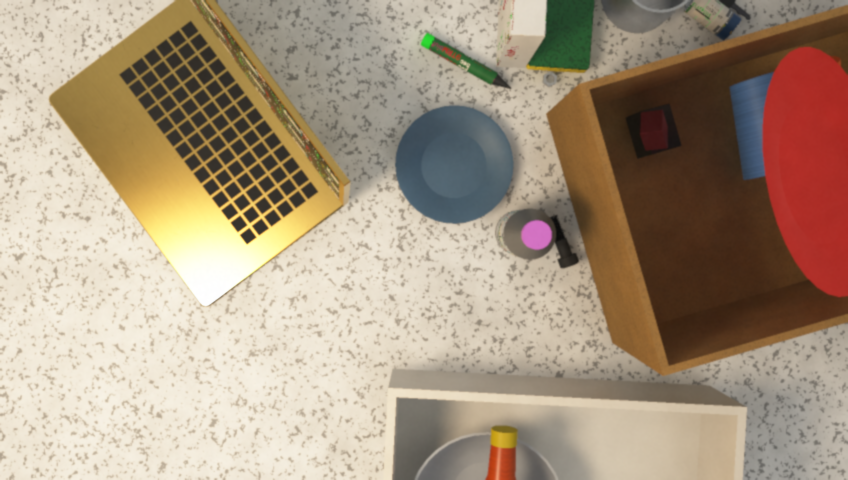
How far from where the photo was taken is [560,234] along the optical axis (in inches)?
39.48

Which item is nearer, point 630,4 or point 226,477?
point 630,4

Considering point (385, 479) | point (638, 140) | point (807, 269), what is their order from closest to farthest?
1. point (807, 269)
2. point (385, 479)
3. point (638, 140)

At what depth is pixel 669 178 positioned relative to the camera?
3.332 ft

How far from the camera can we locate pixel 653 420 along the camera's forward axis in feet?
3.354

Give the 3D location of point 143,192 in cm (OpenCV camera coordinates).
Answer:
(-34.8, -5.9, 100.9)

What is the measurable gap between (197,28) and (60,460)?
57.0 centimetres

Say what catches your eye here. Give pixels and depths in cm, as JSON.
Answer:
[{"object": "bolt", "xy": [563, 246], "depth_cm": 100.1}, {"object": "plate", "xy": [810, 164], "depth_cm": 80.5}]

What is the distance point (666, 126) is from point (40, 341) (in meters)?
0.814

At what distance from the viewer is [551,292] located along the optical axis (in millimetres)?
1022

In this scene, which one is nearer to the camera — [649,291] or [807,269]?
[807,269]

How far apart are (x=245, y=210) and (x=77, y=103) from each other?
246 mm

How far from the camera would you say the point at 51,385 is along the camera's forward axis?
1026mm

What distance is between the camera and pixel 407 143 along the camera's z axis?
39.53 inches

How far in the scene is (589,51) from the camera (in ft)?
3.246

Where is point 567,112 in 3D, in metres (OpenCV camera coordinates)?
(0.157, -0.139, 0.888)

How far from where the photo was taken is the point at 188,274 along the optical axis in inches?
39.80

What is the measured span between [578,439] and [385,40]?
55.6cm
